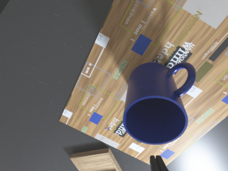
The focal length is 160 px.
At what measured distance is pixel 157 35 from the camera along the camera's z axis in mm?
269

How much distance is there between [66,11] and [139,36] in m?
0.131

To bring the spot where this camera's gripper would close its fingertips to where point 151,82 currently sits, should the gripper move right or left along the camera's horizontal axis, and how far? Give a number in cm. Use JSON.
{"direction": "right", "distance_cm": 2.4}

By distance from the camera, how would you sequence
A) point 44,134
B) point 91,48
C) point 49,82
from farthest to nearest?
point 44,134
point 49,82
point 91,48

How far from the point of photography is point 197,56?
27.6 cm

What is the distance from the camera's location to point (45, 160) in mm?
490

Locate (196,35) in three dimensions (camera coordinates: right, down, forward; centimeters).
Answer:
(13.2, -7.9, 26.0)

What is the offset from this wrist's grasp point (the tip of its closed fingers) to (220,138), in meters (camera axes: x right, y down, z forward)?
(0.202, 0.063, 0.240)

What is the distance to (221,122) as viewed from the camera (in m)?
0.333

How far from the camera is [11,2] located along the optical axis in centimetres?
28.0

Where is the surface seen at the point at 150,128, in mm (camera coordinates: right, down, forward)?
(58, 69, 260)

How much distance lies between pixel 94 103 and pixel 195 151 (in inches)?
10.27

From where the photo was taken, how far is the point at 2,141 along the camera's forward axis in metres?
0.477

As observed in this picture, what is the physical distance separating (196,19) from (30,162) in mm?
578

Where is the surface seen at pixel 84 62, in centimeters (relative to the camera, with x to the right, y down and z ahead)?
(-5.6, -4.4, 31.4)

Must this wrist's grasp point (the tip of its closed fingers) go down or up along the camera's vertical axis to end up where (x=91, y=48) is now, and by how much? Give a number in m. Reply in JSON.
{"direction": "up", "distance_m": 0.119}

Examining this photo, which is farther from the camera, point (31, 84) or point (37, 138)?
point (37, 138)

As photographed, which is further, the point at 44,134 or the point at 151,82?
the point at 44,134

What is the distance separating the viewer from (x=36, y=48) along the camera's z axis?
315mm

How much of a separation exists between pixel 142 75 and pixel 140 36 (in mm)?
71

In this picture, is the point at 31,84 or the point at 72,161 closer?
the point at 31,84

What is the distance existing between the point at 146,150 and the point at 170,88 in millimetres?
241

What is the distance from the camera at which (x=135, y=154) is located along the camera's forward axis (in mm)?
418

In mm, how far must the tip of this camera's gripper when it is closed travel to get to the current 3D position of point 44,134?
395

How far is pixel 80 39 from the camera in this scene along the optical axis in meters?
0.293

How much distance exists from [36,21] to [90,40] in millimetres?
101

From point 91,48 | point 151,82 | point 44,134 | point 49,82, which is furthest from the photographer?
point 44,134
